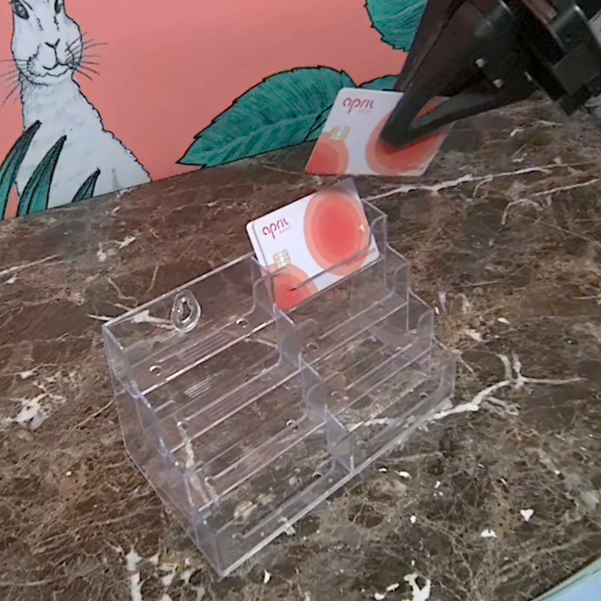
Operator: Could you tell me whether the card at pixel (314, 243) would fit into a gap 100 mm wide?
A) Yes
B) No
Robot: A) Yes
